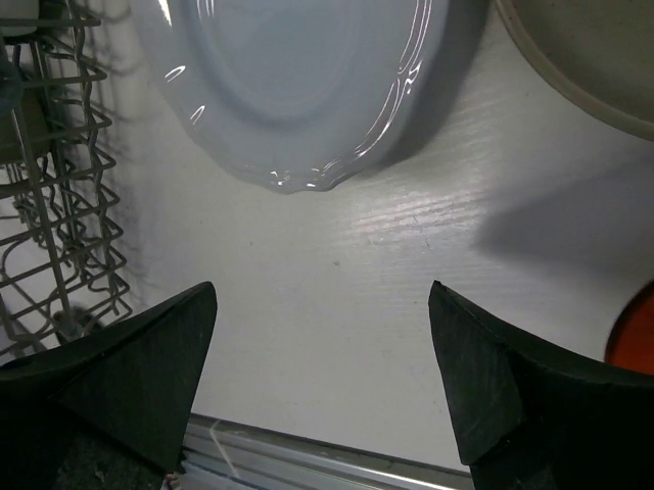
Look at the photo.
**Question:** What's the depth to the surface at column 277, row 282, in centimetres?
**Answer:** 24.4cm, roughly.

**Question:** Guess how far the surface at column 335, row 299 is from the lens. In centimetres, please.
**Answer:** Depth: 22.4cm.

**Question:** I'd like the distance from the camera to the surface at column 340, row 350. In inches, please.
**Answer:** I'd estimate 9.4in.

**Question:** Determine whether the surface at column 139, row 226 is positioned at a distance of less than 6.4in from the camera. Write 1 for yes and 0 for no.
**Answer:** 0

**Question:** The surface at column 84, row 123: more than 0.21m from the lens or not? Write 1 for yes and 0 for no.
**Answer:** 1

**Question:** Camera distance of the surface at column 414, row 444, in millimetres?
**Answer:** Around 240mm.

